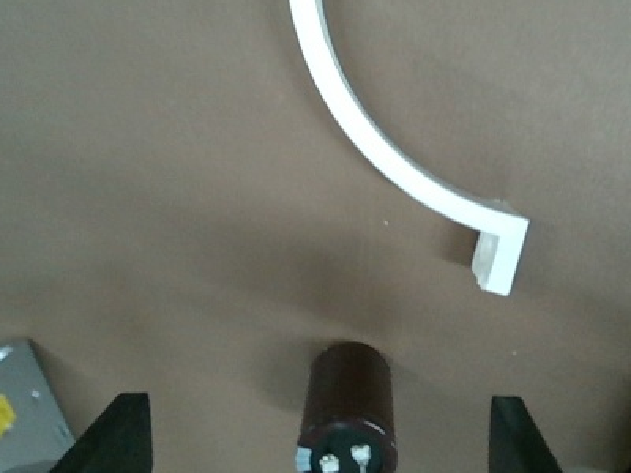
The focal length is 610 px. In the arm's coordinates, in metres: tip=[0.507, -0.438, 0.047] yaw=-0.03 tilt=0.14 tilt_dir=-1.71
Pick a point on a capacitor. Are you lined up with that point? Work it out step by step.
Capacitor: at (350, 426)
Where the gripper would land: (326, 384)
Gap right in the image ≈ 0.008 m
Gap up in the image ≈ -0.005 m
Image right, in the arm's axes = (cos(yaw), sin(yaw)) = (cos(-0.03), sin(-0.03)) = (1.000, -0.030)
Image up, in the arm's axes = (-sin(yaw), cos(yaw)) = (0.030, 1.000)
Move = gap right × image right + gap up × image up = 0.008 × (1.000, -0.030) + (-0.005) × (0.030, 1.000) = (0.008, -0.005) m
New position = tip + move = (0.507, -0.438) + (0.008, -0.005) = (0.515, -0.443) m
Distance to move = √(0.008² + (-0.005)²) = 0.009 m
Lined up (within 0.02 m)? 0.009 < 0.02, so yes
